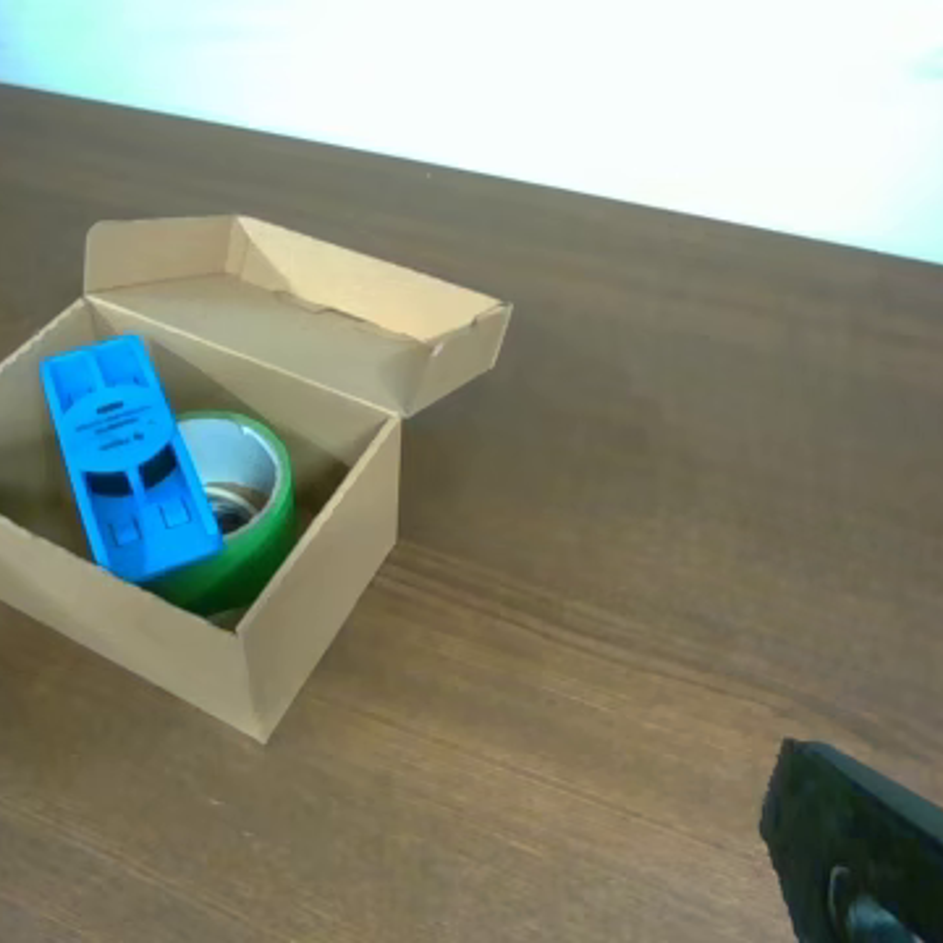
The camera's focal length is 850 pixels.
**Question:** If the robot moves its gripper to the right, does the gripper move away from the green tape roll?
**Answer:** Yep

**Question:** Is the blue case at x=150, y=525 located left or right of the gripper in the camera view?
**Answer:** left

